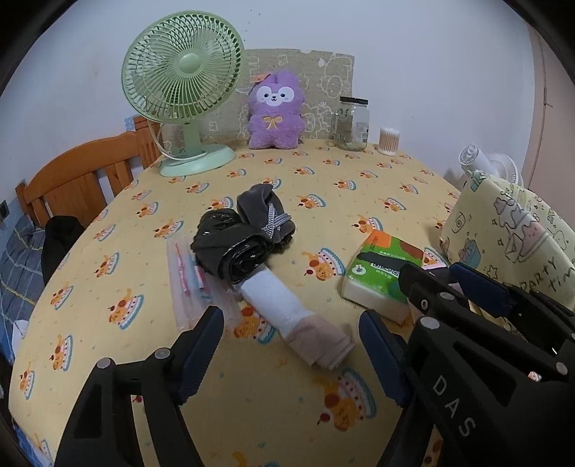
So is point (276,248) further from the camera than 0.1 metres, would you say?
yes
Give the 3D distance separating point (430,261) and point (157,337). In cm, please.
~25.8 centimetres
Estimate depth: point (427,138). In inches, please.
~23.4 inches
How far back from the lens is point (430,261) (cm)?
~19.7 centimetres
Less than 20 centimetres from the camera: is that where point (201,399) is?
yes
